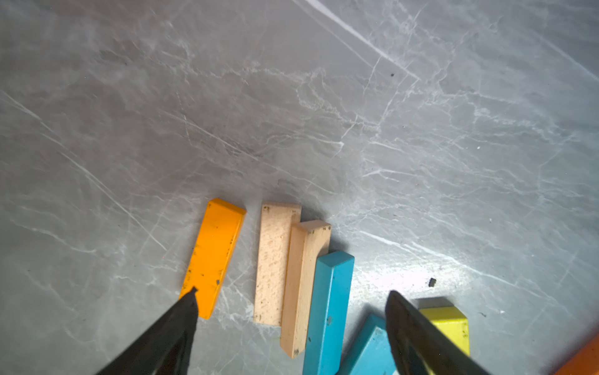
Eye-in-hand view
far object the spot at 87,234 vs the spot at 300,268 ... the spot at 87,234
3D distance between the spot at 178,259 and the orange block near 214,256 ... 4.1 centimeters
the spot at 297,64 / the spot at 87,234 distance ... 22.4 centimeters
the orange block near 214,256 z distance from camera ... 16.1 centimeters
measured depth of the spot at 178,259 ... 17.8 centimeters
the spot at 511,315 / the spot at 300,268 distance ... 17.2 centimeters
